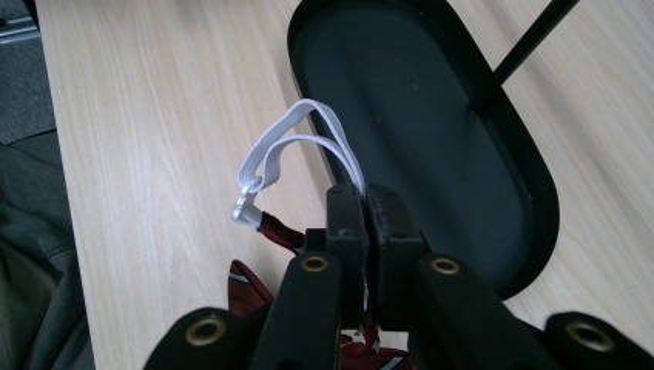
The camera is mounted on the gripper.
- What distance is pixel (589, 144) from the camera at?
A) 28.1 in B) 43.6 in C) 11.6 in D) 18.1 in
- C)
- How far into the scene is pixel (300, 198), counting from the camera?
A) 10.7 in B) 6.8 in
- A)
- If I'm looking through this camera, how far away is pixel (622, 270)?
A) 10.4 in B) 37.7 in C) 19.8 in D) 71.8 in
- A)
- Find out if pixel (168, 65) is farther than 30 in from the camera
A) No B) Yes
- A)
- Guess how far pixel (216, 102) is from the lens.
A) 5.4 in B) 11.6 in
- B)
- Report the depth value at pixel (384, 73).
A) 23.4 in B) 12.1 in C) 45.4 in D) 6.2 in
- B)
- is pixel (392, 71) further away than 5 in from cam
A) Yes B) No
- A)
